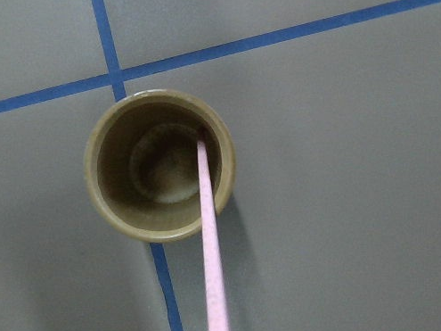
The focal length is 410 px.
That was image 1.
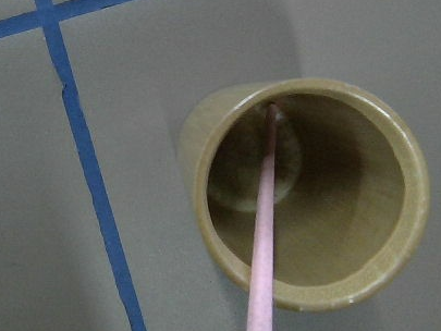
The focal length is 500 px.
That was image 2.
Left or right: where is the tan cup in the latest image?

right

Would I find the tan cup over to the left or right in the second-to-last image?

left

